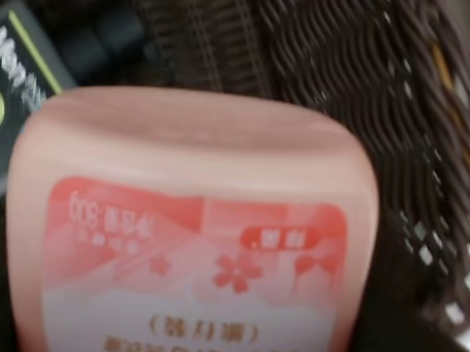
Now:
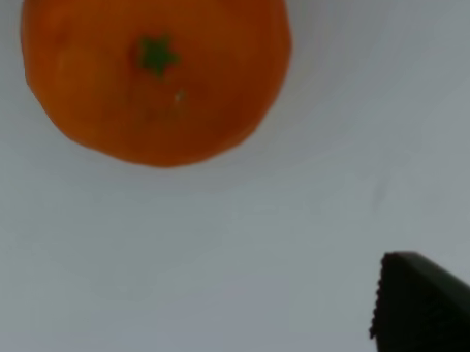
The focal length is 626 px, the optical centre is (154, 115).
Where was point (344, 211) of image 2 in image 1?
out of view
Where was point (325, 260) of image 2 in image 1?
out of view
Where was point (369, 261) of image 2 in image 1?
out of view
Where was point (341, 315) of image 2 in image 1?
out of view
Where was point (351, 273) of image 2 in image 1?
out of view
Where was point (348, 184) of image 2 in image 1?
out of view
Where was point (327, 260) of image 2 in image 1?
out of view
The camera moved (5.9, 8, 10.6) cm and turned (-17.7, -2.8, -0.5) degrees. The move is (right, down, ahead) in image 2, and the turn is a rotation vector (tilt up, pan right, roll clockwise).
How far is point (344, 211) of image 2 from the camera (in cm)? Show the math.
In image 1: out of view, so can't triangulate
Estimated depth ≈ 23.0 cm
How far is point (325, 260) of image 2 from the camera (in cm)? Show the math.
In image 1: out of view, so can't triangulate
Estimated depth ≈ 23.6 cm
